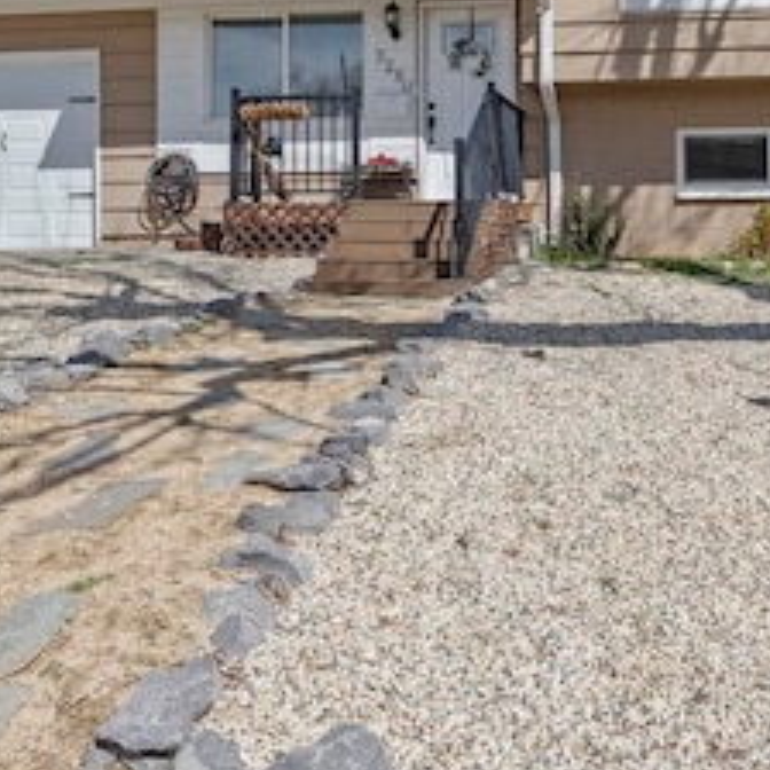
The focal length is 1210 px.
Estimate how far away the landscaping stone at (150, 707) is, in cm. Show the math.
Edge pixels: (204, 657), (124, 756)
Actual span: about 27.7 cm
Span in pixels = sqrt((204 - 124)^2 + (756 - 657)^2) = 127 px
Depth = focal length * actual span / span in pixels = 1210 * 27.7 / 127 = 263.9 cm
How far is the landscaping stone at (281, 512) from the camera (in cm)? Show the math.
Edge pixels: (237, 521), (340, 512)
Actual span: about 31.0 cm
Span in pixels = sqrt((340 - 237)^2 + (521 - 512)^2) = 103 px
Depth = focal length * actual span / span in pixels = 1210 * 31.0 / 103 = 364.2 cm
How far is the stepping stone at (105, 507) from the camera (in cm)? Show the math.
Edge pixels: (46, 529), (164, 483)
Actual span: about 39.6 cm
Span in pixels = sqrt((164 - 46)^2 + (529 - 483)^2) = 127 px
Depth = focal length * actual span / span in pixels = 1210 * 39.6 / 127 = 377.3 cm
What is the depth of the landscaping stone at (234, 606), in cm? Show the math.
Edge pixels: (203, 603), (276, 606)
Actual span: about 18.7 cm
Span in pixels = sqrt((276 - 203)^2 + (606 - 603)^2) = 73 px
Depth = focal length * actual span / span in pixels = 1210 * 18.7 / 73 = 310.0 cm
